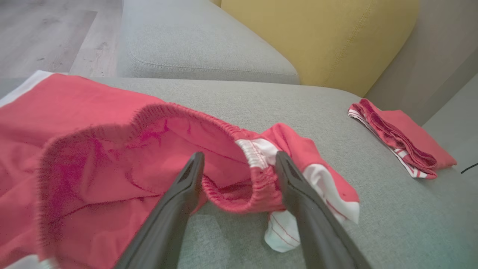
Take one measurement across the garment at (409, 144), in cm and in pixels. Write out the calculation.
Physical size: about 16.6 cm
Edge pixels: (362, 99), (436, 170)
Size in the image = sqrt((436 - 362)^2 + (170 - 99)^2) = 103 px
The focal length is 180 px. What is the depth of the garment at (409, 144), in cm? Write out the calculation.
Distance = focal length * physical size / size in the image = 180 * 16.6 / 103 = 29.0 cm
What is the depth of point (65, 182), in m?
0.11
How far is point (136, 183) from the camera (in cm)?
13.2
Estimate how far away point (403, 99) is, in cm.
67.0
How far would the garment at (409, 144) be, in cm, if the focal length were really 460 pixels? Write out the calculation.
Distance = focal length * physical size / size in the image = 460 * 16.6 / 103 = 74.1 cm
